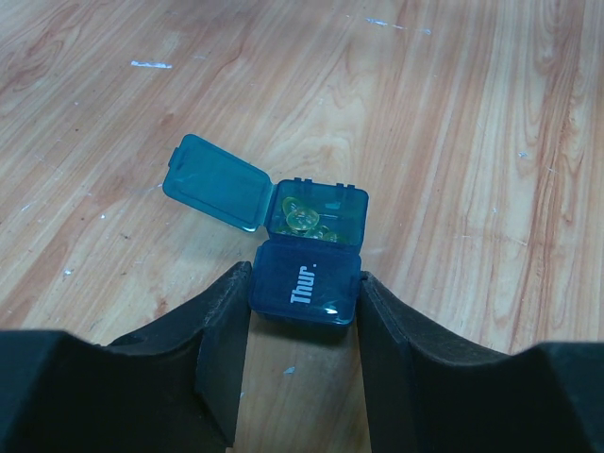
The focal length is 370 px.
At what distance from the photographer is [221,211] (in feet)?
0.446

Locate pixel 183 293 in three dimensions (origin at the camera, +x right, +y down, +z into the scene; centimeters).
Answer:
(-5.3, 2.7, 15.7)

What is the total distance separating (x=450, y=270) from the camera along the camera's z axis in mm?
158

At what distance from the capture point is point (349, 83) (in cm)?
21.0

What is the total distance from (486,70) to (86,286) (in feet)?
0.781

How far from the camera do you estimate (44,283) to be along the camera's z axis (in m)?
0.161

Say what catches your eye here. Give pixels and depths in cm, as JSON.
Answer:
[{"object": "teal pill case", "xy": [307, 260], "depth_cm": 13.7}, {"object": "wooden tabletop", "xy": [472, 142], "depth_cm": 18.9}]

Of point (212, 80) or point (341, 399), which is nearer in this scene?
point (341, 399)

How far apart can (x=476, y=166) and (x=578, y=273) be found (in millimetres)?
65

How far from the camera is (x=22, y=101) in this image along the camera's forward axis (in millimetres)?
211

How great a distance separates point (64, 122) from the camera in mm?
203

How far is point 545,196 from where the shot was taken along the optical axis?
0.173 meters

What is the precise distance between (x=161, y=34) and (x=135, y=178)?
0.112m

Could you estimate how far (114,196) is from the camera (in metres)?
0.180

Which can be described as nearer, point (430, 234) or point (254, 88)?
point (430, 234)

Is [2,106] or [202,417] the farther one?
[2,106]

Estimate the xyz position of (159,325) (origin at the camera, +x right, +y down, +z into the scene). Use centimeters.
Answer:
(-3.4, 2.2, 8.5)

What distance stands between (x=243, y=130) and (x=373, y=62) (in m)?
0.089
